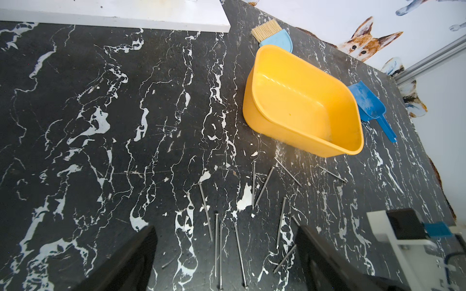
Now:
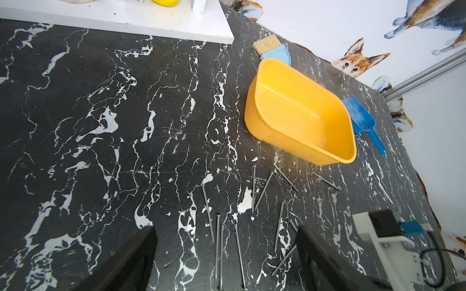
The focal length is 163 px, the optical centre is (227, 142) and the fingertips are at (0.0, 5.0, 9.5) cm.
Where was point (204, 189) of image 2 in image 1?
[201, 187]
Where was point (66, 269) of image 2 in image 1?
[63, 273]
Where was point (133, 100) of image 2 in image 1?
[125, 98]
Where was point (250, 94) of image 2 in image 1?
[248, 85]
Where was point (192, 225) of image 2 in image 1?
[190, 225]
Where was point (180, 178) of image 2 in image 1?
[176, 177]
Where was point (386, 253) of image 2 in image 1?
[405, 255]
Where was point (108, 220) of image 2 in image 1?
[103, 223]
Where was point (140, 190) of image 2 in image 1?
[135, 191]
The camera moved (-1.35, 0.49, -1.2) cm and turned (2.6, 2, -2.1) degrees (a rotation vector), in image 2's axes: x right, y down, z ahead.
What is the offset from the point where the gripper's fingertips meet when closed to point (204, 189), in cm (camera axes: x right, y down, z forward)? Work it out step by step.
In image 1: (201, 187)
Lens distortion: small
Corrected for the turn = (201, 187) rotated by (-2.6, -2, 2.1) degrees = (193, 194)
Shift in x = 193 - 204 = -11 px
Pixels from centre = 193 - 227 = -34 px
Depth = (focal length · move right - pixels from centre · move ahead) / shift = (163 · (-1.35) - (-34) · (-1.2)) / (-11) = (-220.05 - 40.8) / (-11) = -260.85 / (-11) = 23.7 cm
Right of the camera ≈ -3.4 cm
Down from the camera ≈ 6.4 cm
Offset = (right, down, depth) - fingertips = (-3.4, 6.4, 23.7) - (0.0, 5.0, 9.5) = (-3.4, 1.4, 14.2) cm
If I closed now, would that point be between the fingertips? no
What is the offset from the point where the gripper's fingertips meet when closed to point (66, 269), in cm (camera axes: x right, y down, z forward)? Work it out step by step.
In image 1: (63, 273)
Lens distortion: small
Corrected for the turn = (63, 273) rotated by (-2.6, -2, 2.1) degrees = (39, 284)
Shift in x = 39 - 66 = -27 px
Pixels from centre = 39 - 227 = -188 px
Depth = (focal length · move right - pixels from centre · move ahead) / shift = (163 · (-1.35) - (-188) · (-1.2)) / (-27) = (-220.05 - 225.6) / (-27) = -445.65 / (-27) = 16.5 cm
Right of the camera ≈ -16.3 cm
Down from the camera ≈ 12.1 cm
Offset = (right, down, depth) - fingertips = (-16.3, 12.1, 16.5) - (0.0, 5.0, 9.5) = (-16.3, 7.1, 7.0) cm
If I closed now, would that point be between the fingertips? no
